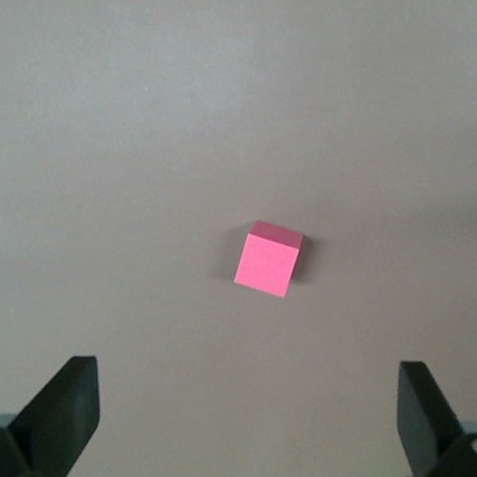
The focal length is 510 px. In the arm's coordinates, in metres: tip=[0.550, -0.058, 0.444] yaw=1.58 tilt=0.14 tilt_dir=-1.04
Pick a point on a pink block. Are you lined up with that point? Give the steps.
Pink block: at (272, 248)
Going straight down, the gripper lands at: (317, 188)
Error right in the image ≈ -0.048 m
Error up in the image ≈ -0.059 m
Image right, in the arm's axes = (cos(yaw), sin(yaw)) = (cos(1.58), sin(1.58)) = (-0.009, 1.000)
Image up, in the arm's axes = (-sin(yaw), cos(yaw)) = (-1.000, -0.009)
Move = error right · image right + error up · image up = -0.048 · (-0.009, 1.000) + (-0.059) · (-1.000, -0.009) = (0.059, -0.047) m
New position = tip + move = (0.550, -0.058) + (0.059, -0.047) = (0.609, -0.105) m
Length of the move = √(0.059² + (-0.047)²) = 0.075 m
Lined up (within 0.02 m)? 0.075 ≥ 0.02, so no
